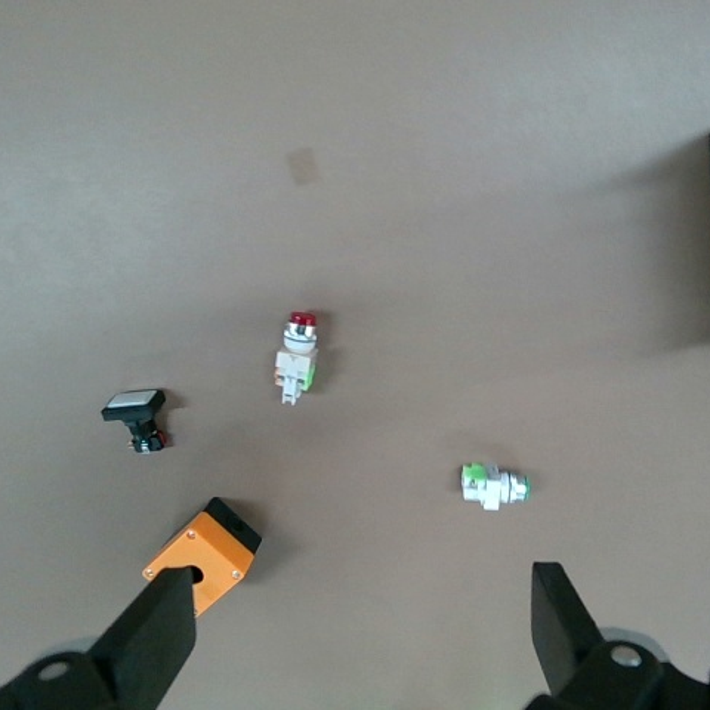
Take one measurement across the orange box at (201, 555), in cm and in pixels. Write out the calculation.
True span ≈ 7.4 cm
Edges: (178, 532), (232, 587)
Span in the image = √((232 - 178)² + (587 - 532)²) = 77 px
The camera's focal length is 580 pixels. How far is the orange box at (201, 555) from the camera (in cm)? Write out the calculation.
Depth = focal length × true span / span in the image = 580 × 7.4 / 77 = 55.7 cm
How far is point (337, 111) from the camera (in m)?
0.487
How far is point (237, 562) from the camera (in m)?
0.552
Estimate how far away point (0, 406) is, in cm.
58.2
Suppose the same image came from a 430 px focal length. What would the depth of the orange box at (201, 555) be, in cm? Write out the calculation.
Depth = focal length × true span / span in the image = 430 × 7.4 / 77 = 41.3 cm
